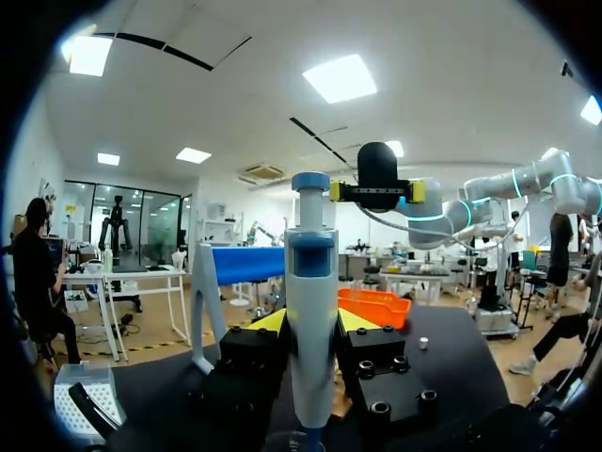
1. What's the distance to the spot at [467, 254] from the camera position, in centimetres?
384.6
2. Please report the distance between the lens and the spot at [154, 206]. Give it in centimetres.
433.6
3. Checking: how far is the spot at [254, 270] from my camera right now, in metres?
0.380
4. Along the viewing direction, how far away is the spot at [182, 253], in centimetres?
150.4
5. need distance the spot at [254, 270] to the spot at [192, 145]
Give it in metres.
3.500
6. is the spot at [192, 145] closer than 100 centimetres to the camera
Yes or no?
no
